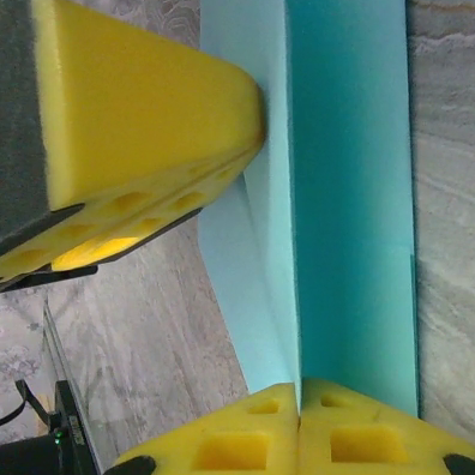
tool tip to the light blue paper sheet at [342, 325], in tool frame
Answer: Right: 0.8 centimeters, up: 1.5 centimeters, forward: 0.5 centimeters
